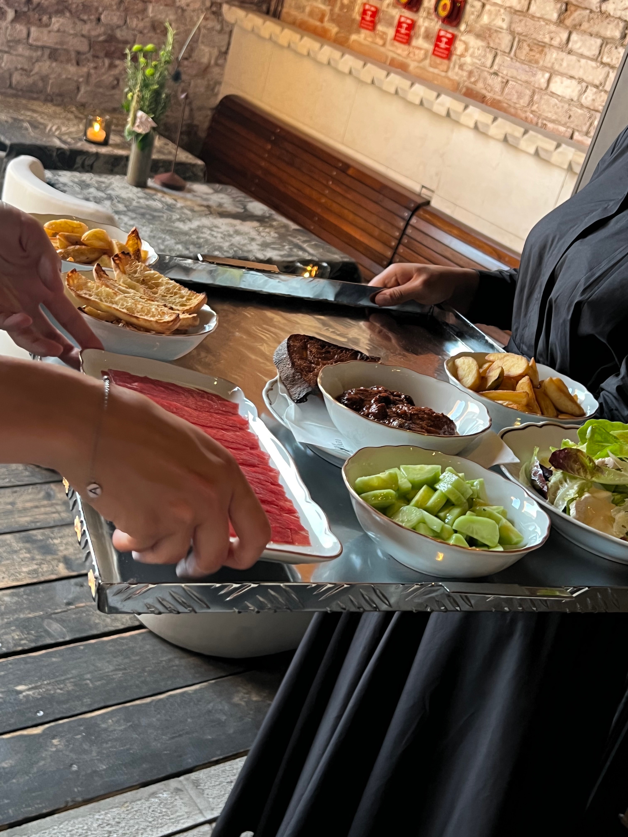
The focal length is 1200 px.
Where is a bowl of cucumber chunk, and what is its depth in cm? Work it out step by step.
Location: (441, 510)
Edges: (344, 479), (542, 544)
Apparent size = √((542 − 344)² + (544 − 479)²) = 208 px
Physical size ≈ 15.8 cm
Depth = focal length × physical size / apparent size = 1200 × 15.8 / 208 = 91.2 cm
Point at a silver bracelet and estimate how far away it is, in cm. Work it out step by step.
Location: (94, 485)
Edges: (91, 496), (107, 375)
Apparent size = √((107 − 91)² + (496 − 375)²) = 122 px
Physical size ≈ 7.6 cm
Depth = focal length × physical size / apparent size = 1200 × 7.6 / 122 = 74.8 cm
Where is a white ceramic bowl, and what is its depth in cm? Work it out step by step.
Location: (434, 549)
Edges: (346, 484), (540, 546)
Apparent size = √((540 − 346)² + (546 − 484)²) = 204 px
Physical size ≈ 15.1 cm
Depth = focal length × physical size / apparent size = 1200 × 15.1 / 204 = 88.8 cm
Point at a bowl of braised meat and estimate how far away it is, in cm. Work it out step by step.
Location: (400, 408)
Edges: (318, 386), (489, 428)
Apparent size = √((489 − 318)² + (428 − 386)²) = 176 px
Physical size ≈ 14.9 cm
Depth = focal length × physical size / apparent size = 1200 × 14.9 / 176 = 101.6 cm
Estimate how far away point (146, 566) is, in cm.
79.7
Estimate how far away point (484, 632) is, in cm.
107.7
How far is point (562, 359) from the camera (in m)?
1.344
